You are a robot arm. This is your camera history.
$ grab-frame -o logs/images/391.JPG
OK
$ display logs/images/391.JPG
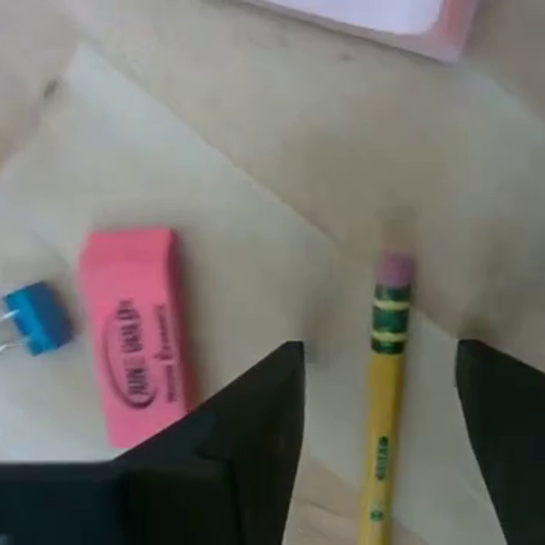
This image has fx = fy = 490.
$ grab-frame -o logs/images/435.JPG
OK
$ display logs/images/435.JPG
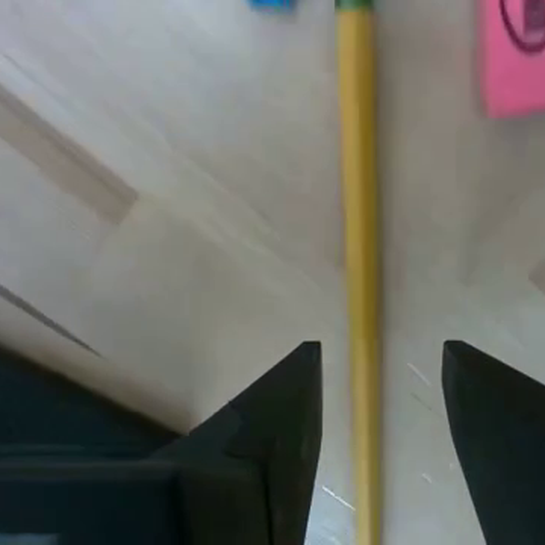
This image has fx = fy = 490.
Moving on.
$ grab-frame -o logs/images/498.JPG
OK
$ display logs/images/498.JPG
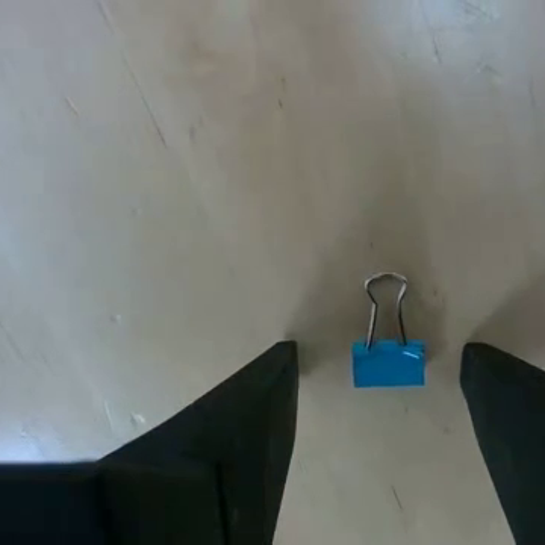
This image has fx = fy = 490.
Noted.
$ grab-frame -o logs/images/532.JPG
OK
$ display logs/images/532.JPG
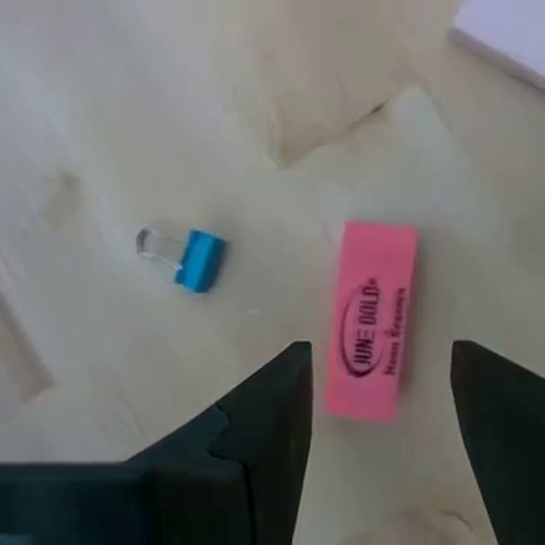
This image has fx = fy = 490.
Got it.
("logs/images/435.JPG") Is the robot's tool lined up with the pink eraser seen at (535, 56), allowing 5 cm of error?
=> No.
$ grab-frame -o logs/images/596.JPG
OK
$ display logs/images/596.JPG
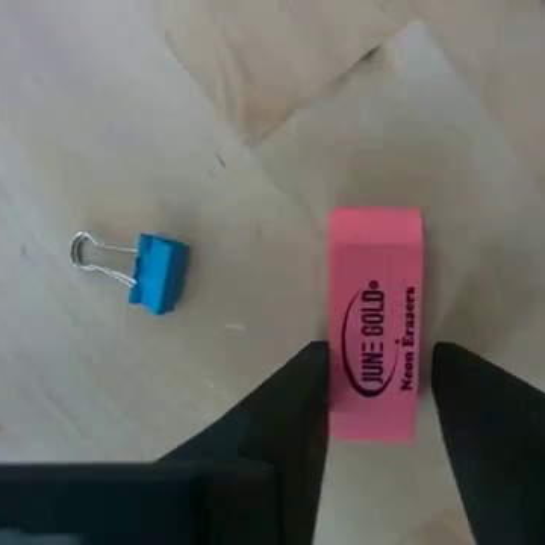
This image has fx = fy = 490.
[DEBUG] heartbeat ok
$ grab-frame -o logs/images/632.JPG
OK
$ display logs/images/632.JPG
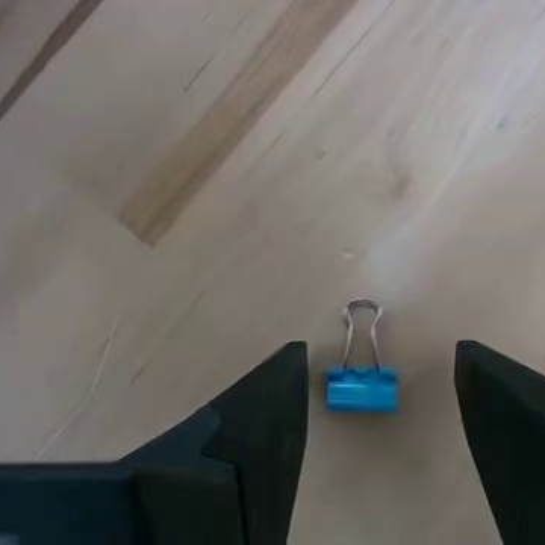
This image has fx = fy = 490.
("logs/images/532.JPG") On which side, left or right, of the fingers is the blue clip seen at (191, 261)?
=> From what I can see, left.
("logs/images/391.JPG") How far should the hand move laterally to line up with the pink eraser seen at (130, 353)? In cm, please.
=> 5.5 cm left to line up with the pink eraser seen at (130, 353).
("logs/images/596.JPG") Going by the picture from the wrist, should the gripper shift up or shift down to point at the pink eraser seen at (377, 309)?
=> It's up.
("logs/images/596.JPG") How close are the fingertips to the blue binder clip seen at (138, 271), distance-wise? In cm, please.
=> My estimate: 5.7 cm.
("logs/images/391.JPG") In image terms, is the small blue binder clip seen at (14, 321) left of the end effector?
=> Yes.
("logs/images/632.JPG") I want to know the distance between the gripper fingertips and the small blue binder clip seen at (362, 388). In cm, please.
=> About 0.9 cm straight-line.
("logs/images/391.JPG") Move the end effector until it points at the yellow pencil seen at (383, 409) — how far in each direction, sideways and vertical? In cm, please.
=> Correction is 0.0 cm left and 0.8 cm down.
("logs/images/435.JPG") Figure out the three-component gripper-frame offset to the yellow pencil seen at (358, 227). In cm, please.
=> I'd say 0.6 cm left, 2.9 cm up and 0.8 cm forward.
